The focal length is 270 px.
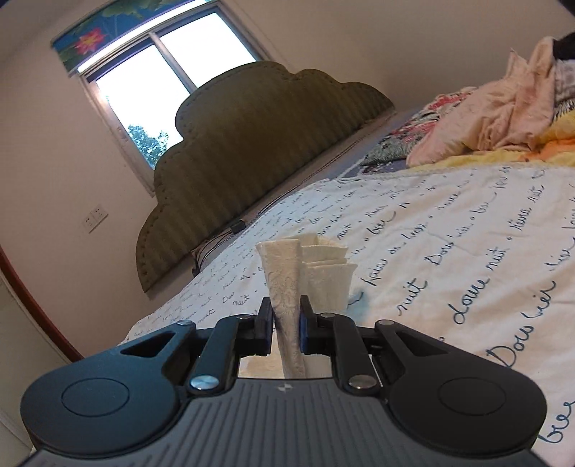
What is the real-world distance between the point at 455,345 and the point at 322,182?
2.354 feet

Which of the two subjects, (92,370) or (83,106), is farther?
(83,106)

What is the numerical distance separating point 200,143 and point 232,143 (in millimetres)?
183

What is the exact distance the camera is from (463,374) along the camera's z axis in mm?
51

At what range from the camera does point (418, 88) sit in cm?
146.8

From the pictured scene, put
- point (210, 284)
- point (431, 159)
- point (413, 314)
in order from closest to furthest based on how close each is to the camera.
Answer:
point (413, 314), point (431, 159), point (210, 284)

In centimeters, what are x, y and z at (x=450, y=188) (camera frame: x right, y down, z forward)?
(24.1, -7.6, 33.3)

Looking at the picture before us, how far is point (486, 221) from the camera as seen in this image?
233 mm

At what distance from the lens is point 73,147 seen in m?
1.18

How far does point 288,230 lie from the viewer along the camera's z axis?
0.58m

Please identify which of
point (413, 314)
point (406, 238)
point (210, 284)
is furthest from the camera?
point (210, 284)

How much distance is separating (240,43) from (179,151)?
0.90 meters

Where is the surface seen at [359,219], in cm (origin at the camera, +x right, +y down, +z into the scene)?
(12.1, -3.5, 42.6)

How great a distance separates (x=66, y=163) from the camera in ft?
3.85

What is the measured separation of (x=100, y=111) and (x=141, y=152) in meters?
0.42

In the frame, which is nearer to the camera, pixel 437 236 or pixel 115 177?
pixel 437 236

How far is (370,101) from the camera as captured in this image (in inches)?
66.82

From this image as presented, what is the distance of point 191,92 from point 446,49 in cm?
156.2

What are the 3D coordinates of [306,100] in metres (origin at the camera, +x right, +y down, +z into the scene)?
(0.137, -0.898, 1.550)

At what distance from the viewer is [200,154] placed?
54.92 inches

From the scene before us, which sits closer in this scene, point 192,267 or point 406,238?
point 406,238

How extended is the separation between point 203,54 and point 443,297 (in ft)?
6.13

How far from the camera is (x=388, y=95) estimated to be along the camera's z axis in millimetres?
1745
